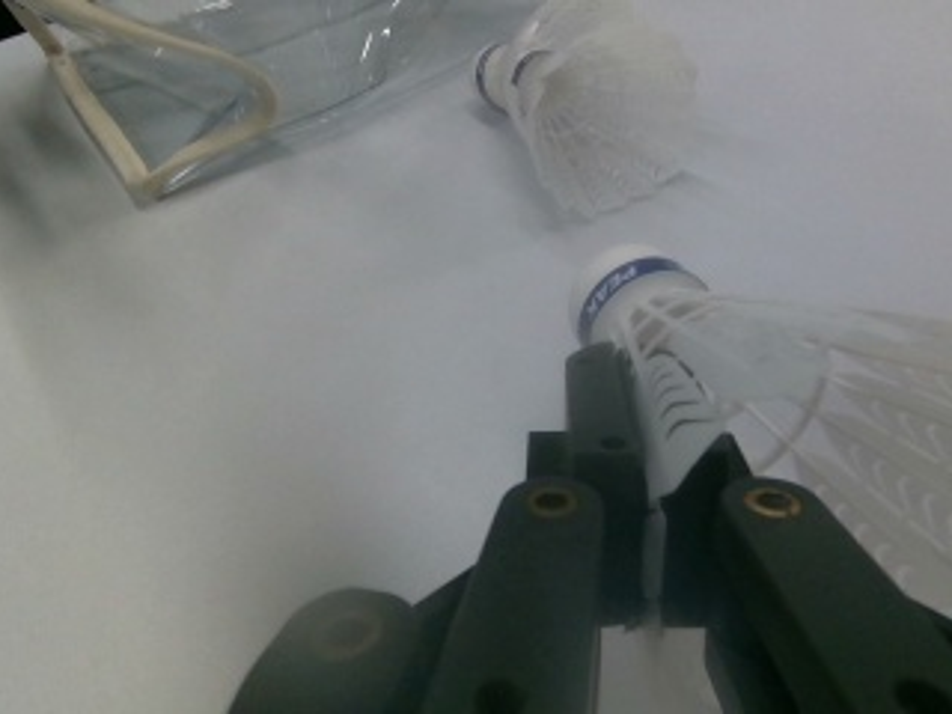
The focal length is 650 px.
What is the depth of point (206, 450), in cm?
18.2
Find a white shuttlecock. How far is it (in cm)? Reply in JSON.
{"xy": [590, 81], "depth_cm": 22.4}
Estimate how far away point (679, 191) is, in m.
0.233
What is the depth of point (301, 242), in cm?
24.1
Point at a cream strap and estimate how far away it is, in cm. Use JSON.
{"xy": [111, 138], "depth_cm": 28.9}
